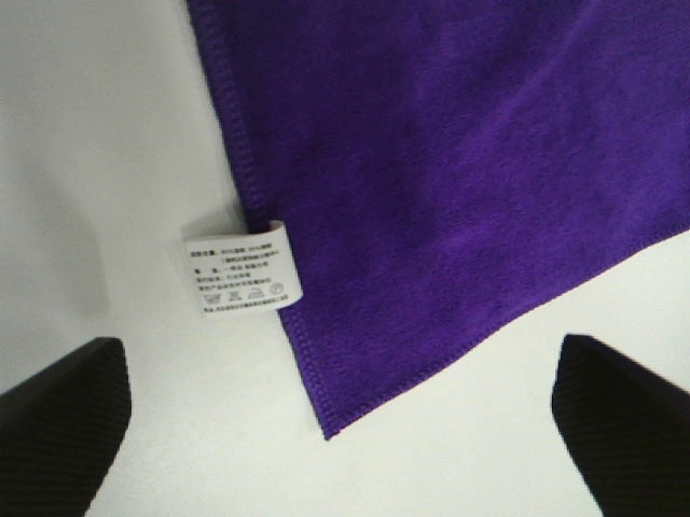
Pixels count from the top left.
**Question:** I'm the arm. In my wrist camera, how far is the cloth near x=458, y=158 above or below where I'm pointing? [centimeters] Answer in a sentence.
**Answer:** I'd say 3.2 cm up.

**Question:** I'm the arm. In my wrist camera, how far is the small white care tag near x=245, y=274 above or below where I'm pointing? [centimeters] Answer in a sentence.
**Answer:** I'd say 0.8 cm up.

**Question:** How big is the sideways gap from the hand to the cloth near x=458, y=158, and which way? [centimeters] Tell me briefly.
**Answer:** 4.1 cm right.

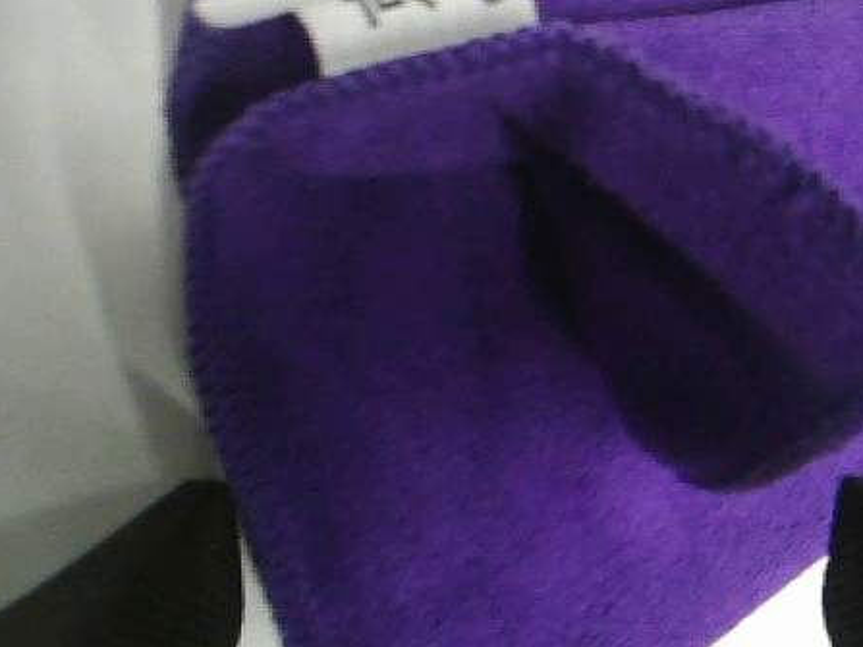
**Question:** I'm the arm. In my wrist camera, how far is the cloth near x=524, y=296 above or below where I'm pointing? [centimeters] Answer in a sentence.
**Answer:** I'd say 2.1 cm up.

